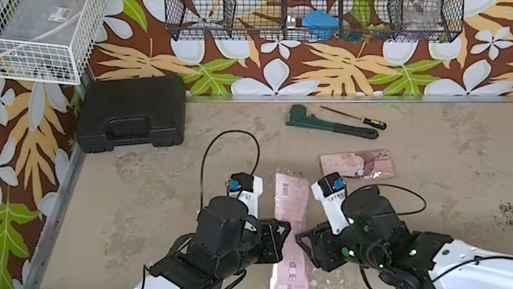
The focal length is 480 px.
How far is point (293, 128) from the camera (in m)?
1.17
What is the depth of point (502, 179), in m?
1.09
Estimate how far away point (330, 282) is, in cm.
92.7
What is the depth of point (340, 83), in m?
1.24
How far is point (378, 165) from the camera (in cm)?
110.5
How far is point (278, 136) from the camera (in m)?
1.16
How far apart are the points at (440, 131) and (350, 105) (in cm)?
23.1
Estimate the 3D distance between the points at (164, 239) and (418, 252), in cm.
55.6
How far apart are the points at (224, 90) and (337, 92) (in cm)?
29.6
